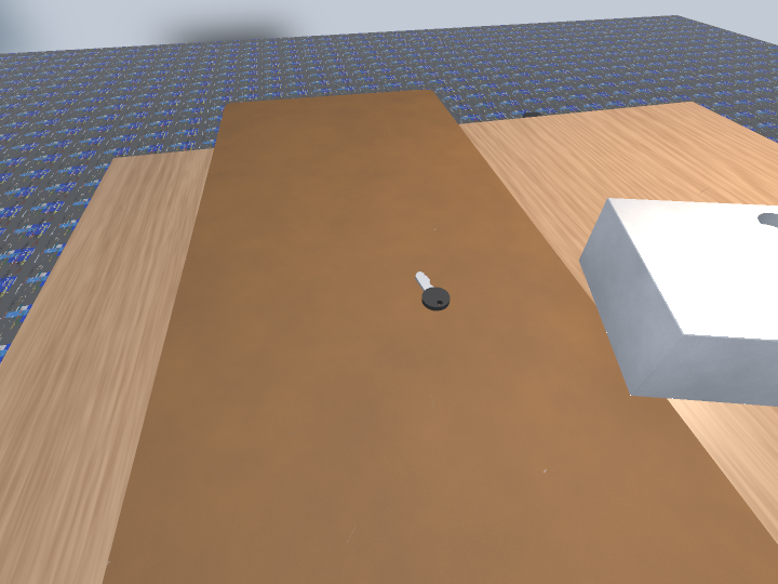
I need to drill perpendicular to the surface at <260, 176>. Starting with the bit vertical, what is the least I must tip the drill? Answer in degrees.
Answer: 0
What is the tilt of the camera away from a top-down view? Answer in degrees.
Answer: 44
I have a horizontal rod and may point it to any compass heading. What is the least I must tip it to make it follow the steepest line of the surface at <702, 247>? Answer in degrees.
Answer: 0
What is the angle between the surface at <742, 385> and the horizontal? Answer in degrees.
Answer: 90
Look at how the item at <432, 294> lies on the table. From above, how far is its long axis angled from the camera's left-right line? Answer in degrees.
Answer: 77
